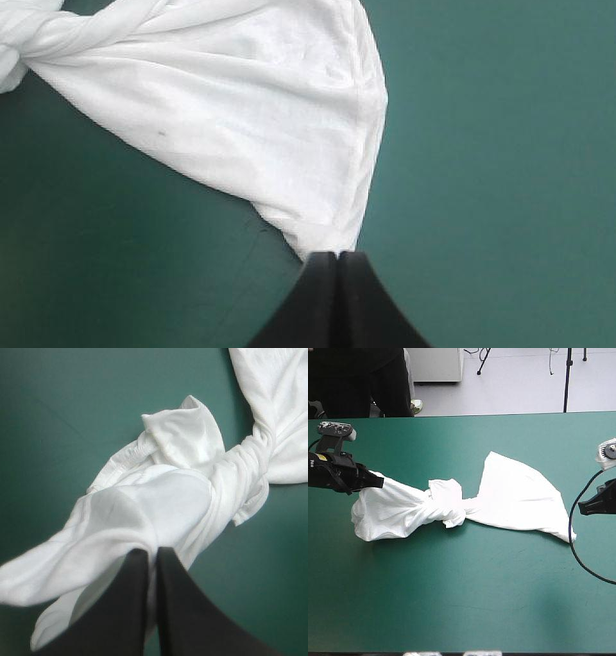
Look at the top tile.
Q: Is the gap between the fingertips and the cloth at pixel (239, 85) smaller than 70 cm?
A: Yes.
